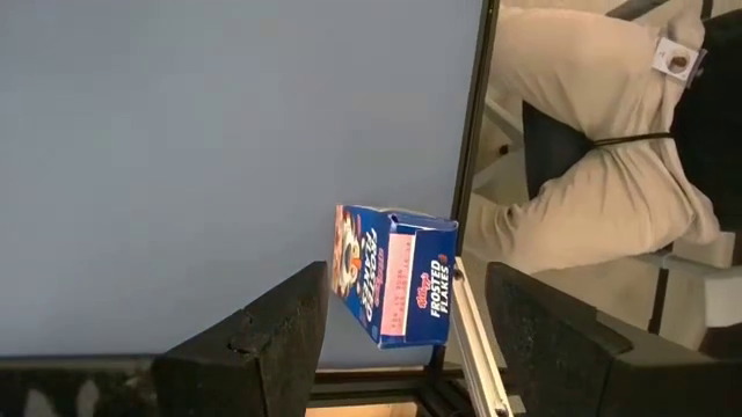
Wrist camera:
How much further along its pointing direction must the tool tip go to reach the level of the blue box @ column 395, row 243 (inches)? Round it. Approx. 3in.
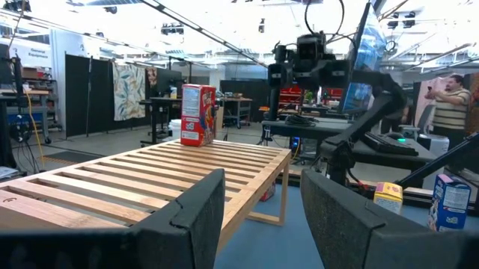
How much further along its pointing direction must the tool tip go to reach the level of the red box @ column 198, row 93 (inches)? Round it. Approx. 14in.
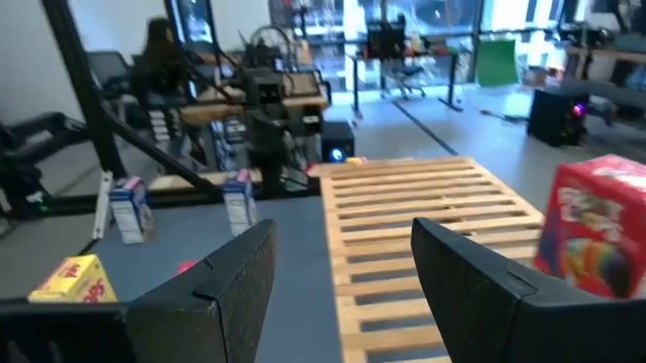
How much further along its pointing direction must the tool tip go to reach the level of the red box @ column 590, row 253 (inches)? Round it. Approx. 4in.
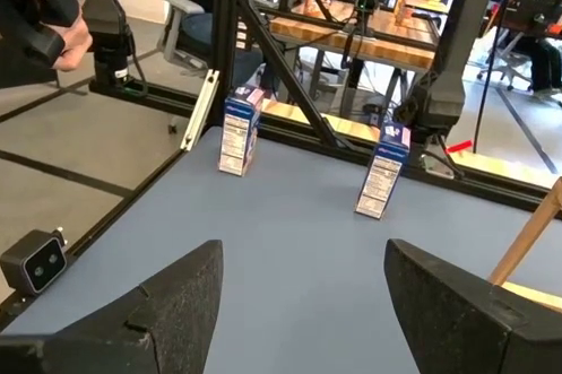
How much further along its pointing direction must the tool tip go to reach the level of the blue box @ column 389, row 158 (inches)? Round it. Approx. 15in.
